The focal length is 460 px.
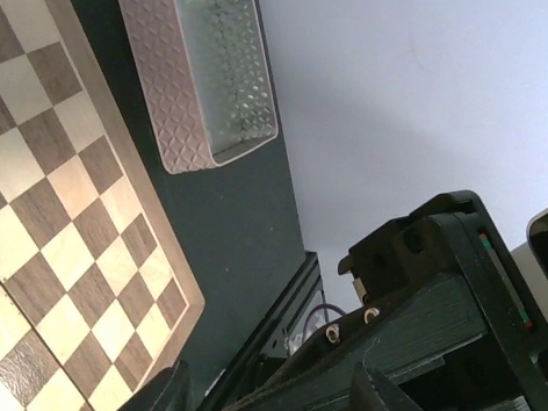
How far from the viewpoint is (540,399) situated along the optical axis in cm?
11.3

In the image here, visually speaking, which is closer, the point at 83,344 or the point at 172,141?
the point at 83,344

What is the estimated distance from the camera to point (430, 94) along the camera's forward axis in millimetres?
666

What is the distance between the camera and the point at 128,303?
309 millimetres

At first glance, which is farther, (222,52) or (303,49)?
(303,49)

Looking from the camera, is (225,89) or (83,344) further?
(225,89)

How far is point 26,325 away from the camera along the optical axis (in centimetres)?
23.3

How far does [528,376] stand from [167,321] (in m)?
0.280

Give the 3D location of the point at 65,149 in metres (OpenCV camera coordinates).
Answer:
(-0.125, -0.033, 0.272)

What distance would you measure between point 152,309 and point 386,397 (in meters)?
0.285

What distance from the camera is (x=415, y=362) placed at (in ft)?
0.358

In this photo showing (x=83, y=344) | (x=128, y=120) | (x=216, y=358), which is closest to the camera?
(x=83, y=344)

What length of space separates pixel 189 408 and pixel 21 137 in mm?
210

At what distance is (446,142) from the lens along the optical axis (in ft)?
2.226

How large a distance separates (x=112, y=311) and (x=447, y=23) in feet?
1.892

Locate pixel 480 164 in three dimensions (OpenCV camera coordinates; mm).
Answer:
(302, -60, 672)

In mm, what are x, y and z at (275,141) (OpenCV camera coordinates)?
(2, -93, 669)

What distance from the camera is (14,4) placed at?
0.821 ft

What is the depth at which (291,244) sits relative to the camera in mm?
694

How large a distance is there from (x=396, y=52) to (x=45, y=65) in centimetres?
52.1

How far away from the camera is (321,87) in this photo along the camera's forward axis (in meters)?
0.710

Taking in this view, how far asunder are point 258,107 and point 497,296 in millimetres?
442

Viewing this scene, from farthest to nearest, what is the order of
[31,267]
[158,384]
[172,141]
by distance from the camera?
[172,141] → [31,267] → [158,384]
